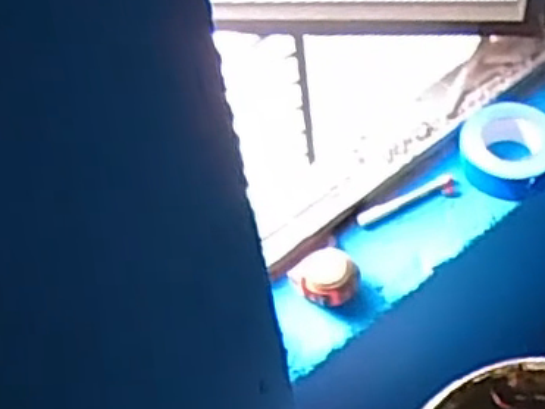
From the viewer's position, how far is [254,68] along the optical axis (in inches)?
80.34

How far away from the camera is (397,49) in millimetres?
1298

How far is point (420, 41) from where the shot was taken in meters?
1.300

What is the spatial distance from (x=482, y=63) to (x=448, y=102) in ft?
0.289

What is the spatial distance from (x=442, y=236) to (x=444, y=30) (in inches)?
14.03

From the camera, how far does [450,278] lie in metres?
1.085

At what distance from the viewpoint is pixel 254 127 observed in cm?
210.7

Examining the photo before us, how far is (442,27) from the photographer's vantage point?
1289 millimetres

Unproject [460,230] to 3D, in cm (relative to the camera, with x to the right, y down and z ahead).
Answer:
(24.3, 3.3, 111.6)

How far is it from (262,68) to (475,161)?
993 mm

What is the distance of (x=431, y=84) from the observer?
4.196 feet

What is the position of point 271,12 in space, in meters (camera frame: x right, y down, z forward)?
(0.001, -0.281, 1.304)

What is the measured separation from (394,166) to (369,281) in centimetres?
18.5

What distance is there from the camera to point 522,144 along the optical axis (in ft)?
3.793

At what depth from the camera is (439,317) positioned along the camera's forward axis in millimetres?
1077

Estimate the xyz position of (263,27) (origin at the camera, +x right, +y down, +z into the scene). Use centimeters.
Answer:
(-1.0, -26.3, 132.3)
